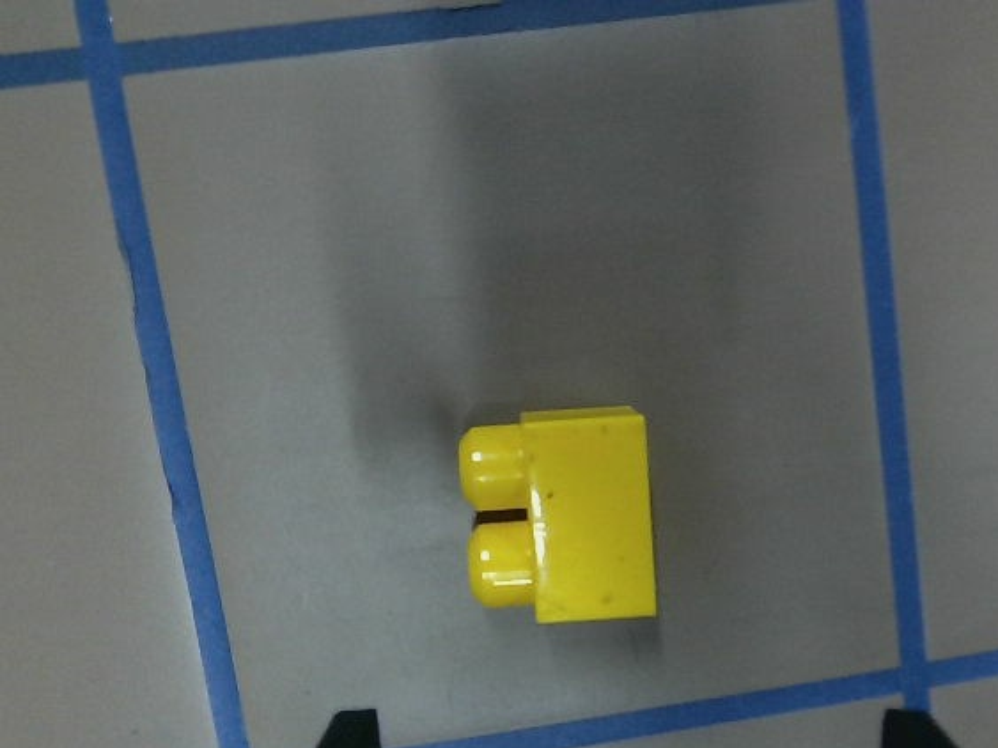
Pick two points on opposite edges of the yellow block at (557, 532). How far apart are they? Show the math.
Real size ≈ 6.4 cm
Edges: (550, 412), (563, 621)
Size in the image = √((563 − 550)² + (621 − 412)²) = 209 px
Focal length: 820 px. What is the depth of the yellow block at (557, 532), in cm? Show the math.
Depth = focal length × real size ÷ size in the image = 820 × 6.4 ÷ 209 = 25.1 cm
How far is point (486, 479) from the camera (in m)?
0.252
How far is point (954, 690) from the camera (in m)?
0.298
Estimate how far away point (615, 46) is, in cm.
26.1
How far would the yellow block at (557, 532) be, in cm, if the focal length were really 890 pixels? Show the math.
Depth = focal length × real size ÷ size in the image = 890 × 6.4 ÷ 209 = 27.3 cm
